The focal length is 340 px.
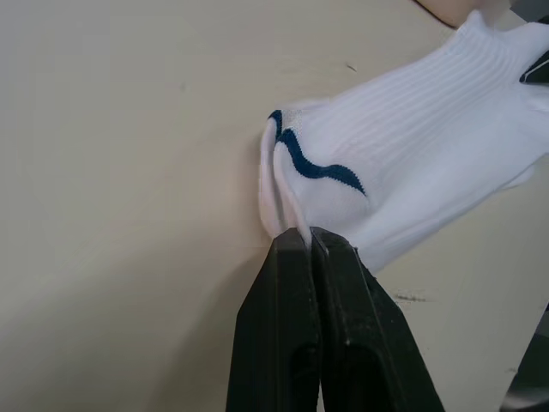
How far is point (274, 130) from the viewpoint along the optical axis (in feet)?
0.415

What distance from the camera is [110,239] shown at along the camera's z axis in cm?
9.8

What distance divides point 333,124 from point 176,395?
0.106 meters

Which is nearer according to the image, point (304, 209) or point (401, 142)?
point (304, 209)

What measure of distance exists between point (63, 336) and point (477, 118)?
0.199 m

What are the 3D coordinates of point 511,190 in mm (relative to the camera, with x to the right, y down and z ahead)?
(136, -8, 193)

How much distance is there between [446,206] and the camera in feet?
0.473

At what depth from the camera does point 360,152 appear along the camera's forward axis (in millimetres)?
134

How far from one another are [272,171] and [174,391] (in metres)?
0.070

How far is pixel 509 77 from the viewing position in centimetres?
19.3

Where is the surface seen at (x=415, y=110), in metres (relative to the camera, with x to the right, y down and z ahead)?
(0.067, -0.044, 0.160)

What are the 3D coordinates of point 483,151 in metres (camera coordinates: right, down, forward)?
(0.105, -0.026, 0.169)

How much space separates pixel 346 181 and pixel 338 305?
0.067 meters

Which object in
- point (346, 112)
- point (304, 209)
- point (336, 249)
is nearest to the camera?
point (336, 249)

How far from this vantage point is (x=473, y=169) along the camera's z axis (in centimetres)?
16.0

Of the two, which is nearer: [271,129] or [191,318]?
[191,318]

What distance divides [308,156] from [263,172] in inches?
0.71

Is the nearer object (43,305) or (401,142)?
(43,305)

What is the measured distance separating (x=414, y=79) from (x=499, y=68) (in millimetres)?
58

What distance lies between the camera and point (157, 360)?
85 millimetres

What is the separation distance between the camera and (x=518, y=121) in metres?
0.190

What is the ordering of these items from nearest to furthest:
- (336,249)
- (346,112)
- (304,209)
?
1. (336,249)
2. (304,209)
3. (346,112)

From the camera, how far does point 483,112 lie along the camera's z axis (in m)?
0.182
